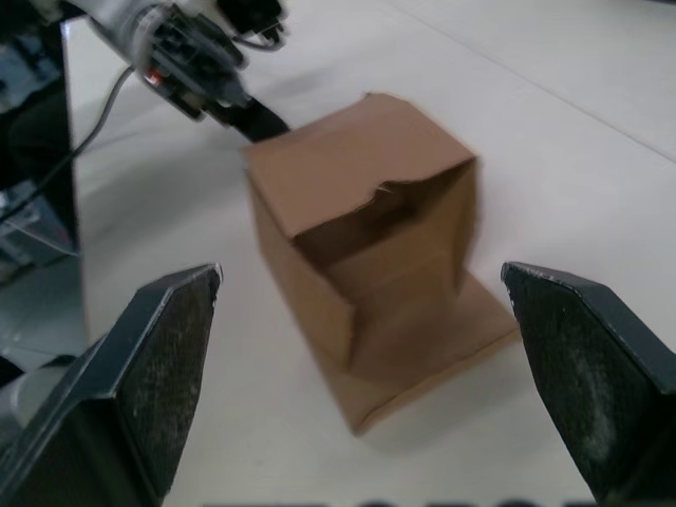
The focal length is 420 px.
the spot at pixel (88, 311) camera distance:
26.3 cm
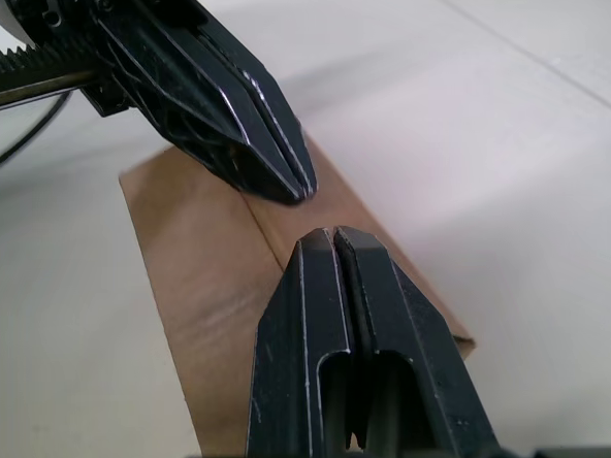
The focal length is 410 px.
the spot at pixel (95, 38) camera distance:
10.8 cm
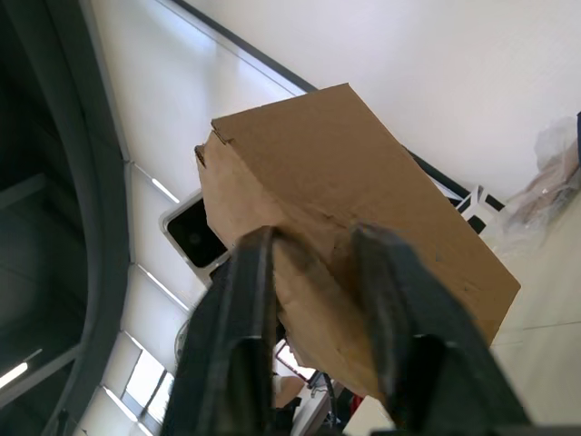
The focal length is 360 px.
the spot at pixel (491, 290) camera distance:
11.6 cm
